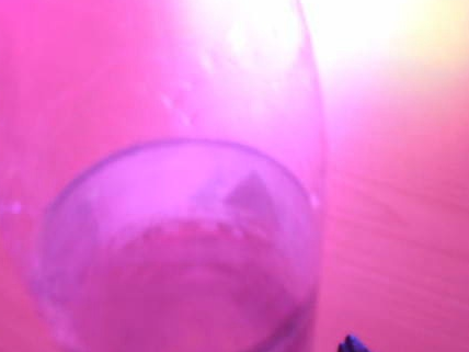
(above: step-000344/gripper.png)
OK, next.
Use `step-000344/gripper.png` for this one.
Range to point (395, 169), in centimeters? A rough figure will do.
31cm or so.
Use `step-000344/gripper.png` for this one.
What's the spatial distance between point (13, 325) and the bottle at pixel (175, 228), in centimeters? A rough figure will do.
I'd say 10cm.
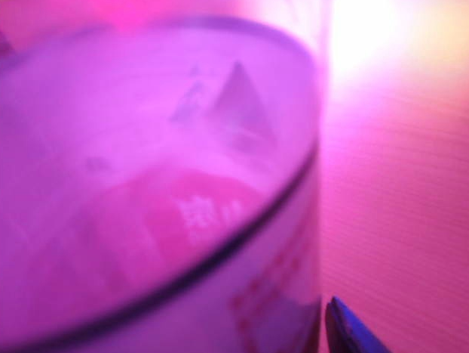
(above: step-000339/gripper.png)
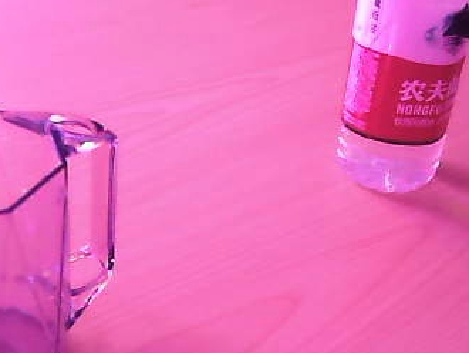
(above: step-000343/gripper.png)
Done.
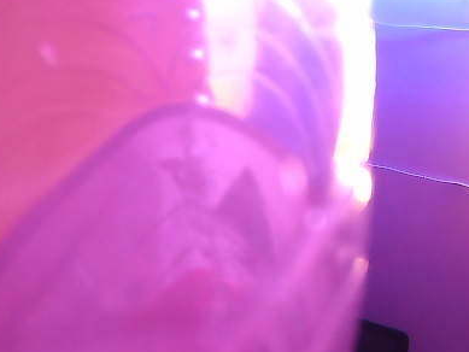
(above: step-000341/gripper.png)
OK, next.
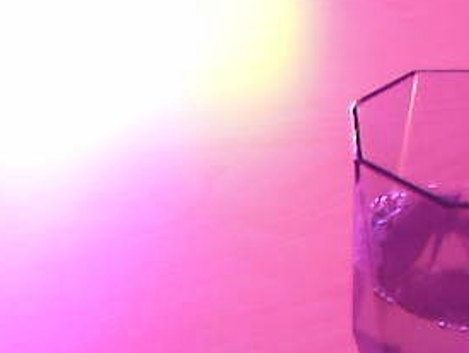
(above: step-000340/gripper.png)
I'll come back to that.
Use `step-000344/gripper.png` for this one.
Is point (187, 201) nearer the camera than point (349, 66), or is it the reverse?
I'd say point (187, 201).
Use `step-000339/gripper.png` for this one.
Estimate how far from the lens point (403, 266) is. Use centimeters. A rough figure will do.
Looks like 16cm.
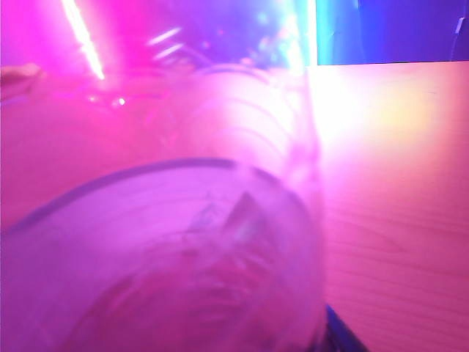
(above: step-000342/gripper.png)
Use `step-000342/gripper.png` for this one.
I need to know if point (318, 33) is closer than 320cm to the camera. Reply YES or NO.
YES
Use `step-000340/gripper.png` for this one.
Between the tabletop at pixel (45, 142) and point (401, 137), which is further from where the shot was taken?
My answer is the tabletop at pixel (45, 142).
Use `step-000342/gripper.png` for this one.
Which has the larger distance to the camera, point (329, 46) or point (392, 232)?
Point (329, 46), it's more distant.
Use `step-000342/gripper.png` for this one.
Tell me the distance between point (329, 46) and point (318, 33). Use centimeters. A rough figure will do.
Close to 8cm.
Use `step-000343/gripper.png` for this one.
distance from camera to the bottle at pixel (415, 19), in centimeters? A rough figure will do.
Estimated at 34cm.
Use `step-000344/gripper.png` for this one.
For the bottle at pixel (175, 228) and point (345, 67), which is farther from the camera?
Point (345, 67) is deeper.
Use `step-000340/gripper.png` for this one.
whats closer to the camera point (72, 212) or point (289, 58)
Point (72, 212), by the look of it.
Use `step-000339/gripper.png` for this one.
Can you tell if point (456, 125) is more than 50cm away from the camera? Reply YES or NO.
NO
